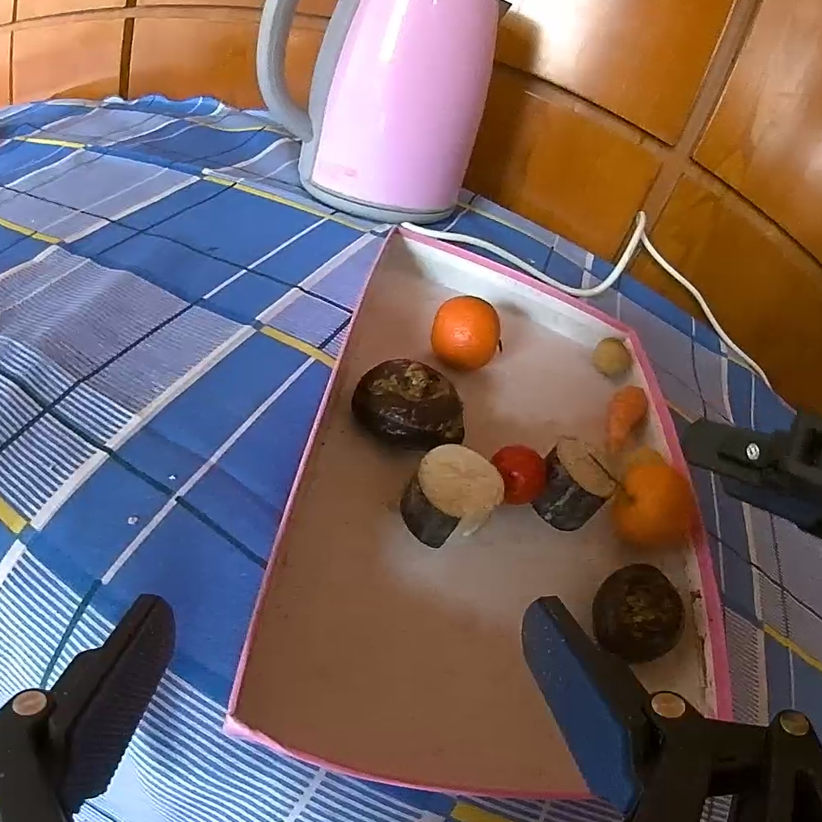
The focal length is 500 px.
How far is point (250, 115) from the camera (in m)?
0.518
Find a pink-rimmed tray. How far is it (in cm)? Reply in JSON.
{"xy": [351, 572], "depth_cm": 17.2}
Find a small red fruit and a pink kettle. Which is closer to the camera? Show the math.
Small red fruit: at (519, 474), depth ≈ 19.3 cm
Pink kettle: at (392, 77), depth ≈ 28.1 cm
Compare the depths: 19.3 < 28.1
Closer: small red fruit
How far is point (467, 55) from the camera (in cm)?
27.1
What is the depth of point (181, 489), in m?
0.179
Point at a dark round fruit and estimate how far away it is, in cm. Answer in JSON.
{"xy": [408, 404], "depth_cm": 19.6}
